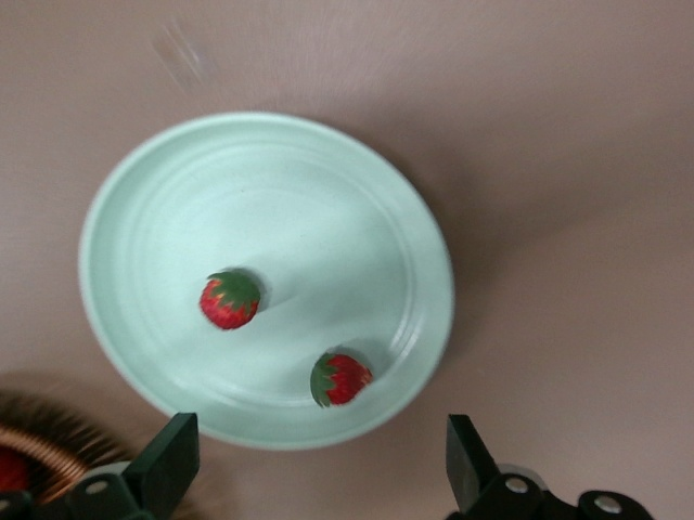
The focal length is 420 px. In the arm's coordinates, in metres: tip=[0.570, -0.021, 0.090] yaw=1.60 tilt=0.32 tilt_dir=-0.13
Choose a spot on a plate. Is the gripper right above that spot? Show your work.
Plate: at (275, 195)
Where the gripper would land: (340, 309)
Error right in the picture ≈ -0.033 m
Error up in the picture ≈ 0.068 m
Picture right, in the arm's axes = (cos(yaw), sin(yaw)) = (cos(1.60), sin(1.60)) = (-0.029, 1.000)
Picture up, in the arm's axes = (-sin(yaw), cos(yaw)) = (-1.000, -0.029)
Move = error right × picture right + error up × picture up = -0.033 × (-0.029, 1.000) + 0.068 × (-1.000, -0.029) = (-0.067, -0.035) m
Target = tip + move = (0.570, -0.021) + (-0.067, -0.035) = (0.503, -0.056) m
Length of the move = √((-0.067)² + (-0.035)²) = 0.076 m
Lined up (within 0.02 m)? 0.076 ≥ 0.02, so no
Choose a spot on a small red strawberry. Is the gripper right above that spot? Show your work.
Small red strawberry: at (230, 298)
Where the gripper would land: (340, 309)
Error right in the picture ≈ -0.055 m
Error up in the picture ≈ 0.020 m
Picture right, in the arm's axes = (cos(yaw), sin(yaw)) = (cos(1.60), sin(1.60)) = (-0.029, 1.000)
Picture up, in the arm's axes = (-sin(yaw), cos(yaw)) = (-1.000, -0.029)
Move = error right × picture right + error up × picture up = -0.055 × (-0.029, 1.000) + 0.020 × (-1.000, -0.029) = (-0.018, -0.056) m
Target = tip + move = (0.570, -0.021) + (-0.018, -0.056) = (0.552, -0.077) m
Length of the move = √((-0.018)² + (-0.056)²) = 0.059 m
Lined up (within 0.02 m)? 0.059 ≥ 0.02, so no
